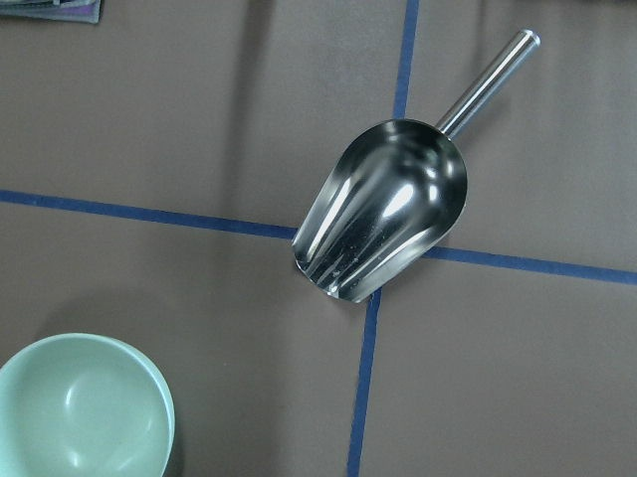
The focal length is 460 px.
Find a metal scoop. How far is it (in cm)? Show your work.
Pixel: (392, 196)
Edges: (387, 121), (465, 199)
Span in the image = √((465 - 387)² + (199 - 121)²) = 110 px
Physical span ≈ 8.0 cm
Depth = focal length · physical span / span in the image = 460 · 8.0 / 110 = 33.5 cm
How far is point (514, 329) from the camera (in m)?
0.368
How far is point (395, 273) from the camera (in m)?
0.345
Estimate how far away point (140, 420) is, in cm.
36.5
